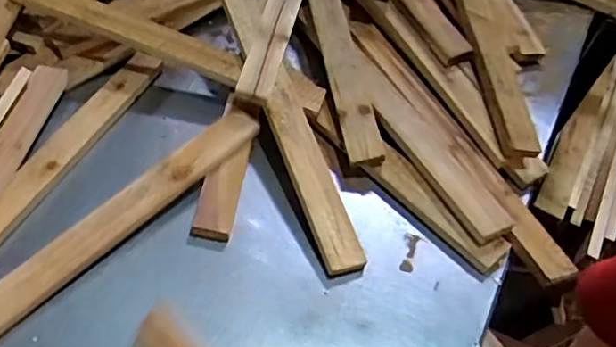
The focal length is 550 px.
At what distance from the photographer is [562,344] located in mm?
1461

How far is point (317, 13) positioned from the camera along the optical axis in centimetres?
95.1

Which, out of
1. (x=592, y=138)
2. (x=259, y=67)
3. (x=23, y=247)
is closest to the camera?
(x=23, y=247)

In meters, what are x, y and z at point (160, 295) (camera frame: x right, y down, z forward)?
(-0.177, 0.146, 0.646)

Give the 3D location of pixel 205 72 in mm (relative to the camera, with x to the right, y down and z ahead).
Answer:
(-160, -157, 852)

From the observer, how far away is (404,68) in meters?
0.911

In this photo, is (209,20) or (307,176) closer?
(307,176)

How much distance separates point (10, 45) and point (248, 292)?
0.569 metres

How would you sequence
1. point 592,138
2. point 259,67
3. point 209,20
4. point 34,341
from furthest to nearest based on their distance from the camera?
1. point 592,138
2. point 209,20
3. point 259,67
4. point 34,341

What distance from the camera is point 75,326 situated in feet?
1.979

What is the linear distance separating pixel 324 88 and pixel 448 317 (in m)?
0.388

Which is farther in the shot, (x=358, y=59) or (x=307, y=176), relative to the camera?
(x=358, y=59)

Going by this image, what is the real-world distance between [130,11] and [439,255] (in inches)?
24.13

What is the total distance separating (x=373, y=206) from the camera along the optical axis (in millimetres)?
768

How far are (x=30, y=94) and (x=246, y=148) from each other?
13.23 inches

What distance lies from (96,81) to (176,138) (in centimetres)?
18.7

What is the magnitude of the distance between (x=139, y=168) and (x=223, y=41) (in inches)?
13.29

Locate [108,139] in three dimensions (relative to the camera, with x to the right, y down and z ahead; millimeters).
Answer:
(-284, -48, 767)

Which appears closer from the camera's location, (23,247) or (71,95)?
(23,247)

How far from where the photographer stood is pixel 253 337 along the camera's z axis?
62.8 centimetres

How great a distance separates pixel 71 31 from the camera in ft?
2.949

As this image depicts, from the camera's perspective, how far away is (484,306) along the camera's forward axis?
2.281 ft

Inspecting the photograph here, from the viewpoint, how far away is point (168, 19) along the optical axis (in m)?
0.965
